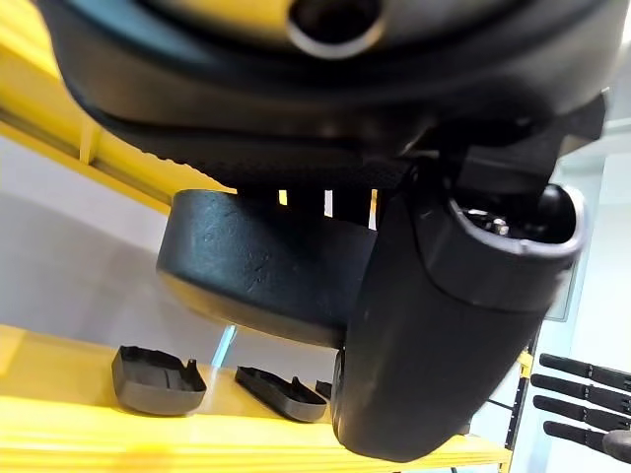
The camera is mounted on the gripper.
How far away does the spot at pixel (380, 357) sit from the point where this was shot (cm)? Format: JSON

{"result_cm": 7.6}

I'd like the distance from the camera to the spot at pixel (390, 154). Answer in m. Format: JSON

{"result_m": 0.063}

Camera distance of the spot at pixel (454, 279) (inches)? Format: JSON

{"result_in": 2.4}

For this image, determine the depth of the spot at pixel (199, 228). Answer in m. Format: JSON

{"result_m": 0.091}

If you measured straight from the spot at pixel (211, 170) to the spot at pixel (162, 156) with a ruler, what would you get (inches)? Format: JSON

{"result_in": 0.5}

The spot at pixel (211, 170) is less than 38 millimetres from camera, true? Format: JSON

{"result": false}

